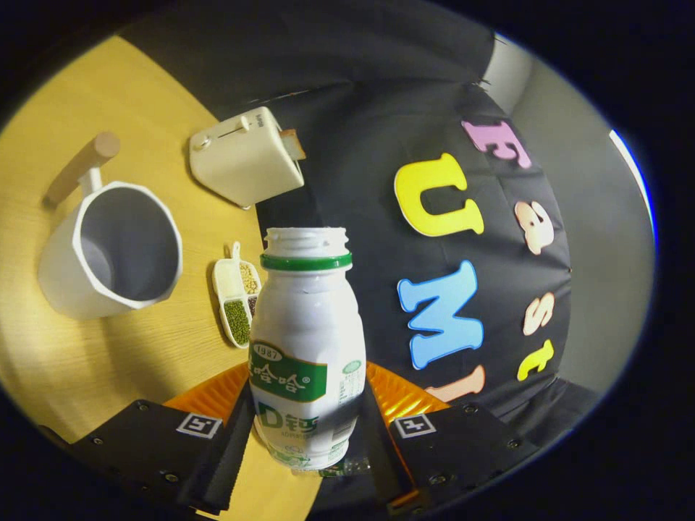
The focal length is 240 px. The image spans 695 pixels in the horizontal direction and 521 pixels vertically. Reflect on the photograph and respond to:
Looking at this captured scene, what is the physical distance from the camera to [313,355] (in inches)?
3.18

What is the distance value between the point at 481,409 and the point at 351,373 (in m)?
0.063

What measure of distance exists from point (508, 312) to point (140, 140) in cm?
112.7

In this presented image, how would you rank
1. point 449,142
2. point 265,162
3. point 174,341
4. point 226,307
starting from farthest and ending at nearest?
1. point 449,142
2. point 265,162
3. point 226,307
4. point 174,341

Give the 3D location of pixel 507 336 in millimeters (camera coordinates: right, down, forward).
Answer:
(649, 325, 731)

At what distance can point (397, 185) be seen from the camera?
2.441ft

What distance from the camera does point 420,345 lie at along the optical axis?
702mm

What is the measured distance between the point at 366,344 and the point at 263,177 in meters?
0.598

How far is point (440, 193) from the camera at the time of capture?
75.4cm

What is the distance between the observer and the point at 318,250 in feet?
0.282

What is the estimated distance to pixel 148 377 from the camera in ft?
0.405

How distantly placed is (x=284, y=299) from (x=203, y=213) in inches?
13.49

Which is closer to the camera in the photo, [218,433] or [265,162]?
[218,433]

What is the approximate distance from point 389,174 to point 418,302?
0.488 metres

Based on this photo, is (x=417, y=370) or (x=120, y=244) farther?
(x=417, y=370)

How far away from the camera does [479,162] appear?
0.787 meters

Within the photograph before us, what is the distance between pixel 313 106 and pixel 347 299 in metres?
1.002

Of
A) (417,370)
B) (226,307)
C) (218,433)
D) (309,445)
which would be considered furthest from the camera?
(417,370)

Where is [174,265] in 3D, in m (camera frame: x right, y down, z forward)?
(-0.092, 0.002, 0.103)

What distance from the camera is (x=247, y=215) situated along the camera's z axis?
567 millimetres

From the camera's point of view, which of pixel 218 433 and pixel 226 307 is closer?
pixel 218 433

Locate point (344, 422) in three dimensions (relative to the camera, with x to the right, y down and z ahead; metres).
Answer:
(0.003, 0.095, 0.095)

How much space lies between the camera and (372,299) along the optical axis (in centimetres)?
70.3
